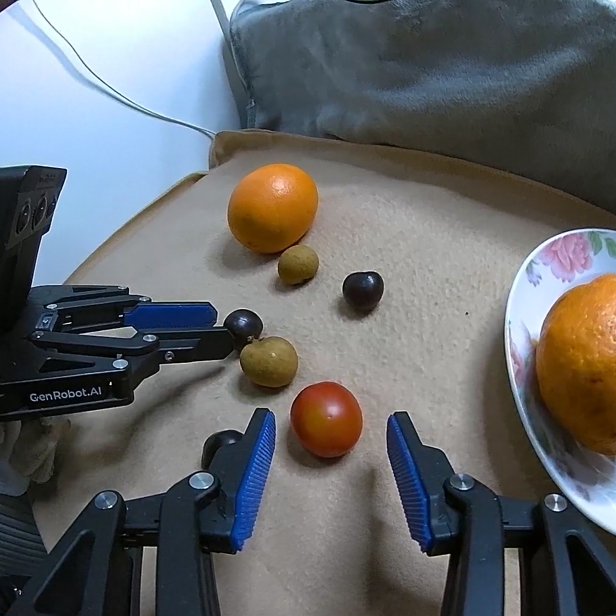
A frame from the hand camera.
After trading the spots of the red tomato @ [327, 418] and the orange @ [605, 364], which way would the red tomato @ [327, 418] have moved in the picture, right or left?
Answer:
right
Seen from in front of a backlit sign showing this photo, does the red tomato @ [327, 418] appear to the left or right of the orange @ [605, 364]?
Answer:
left
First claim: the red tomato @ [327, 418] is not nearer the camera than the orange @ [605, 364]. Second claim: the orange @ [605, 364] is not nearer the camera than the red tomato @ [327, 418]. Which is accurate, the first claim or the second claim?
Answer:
the first claim
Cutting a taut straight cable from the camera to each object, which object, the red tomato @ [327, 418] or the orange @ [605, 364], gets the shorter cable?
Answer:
the orange
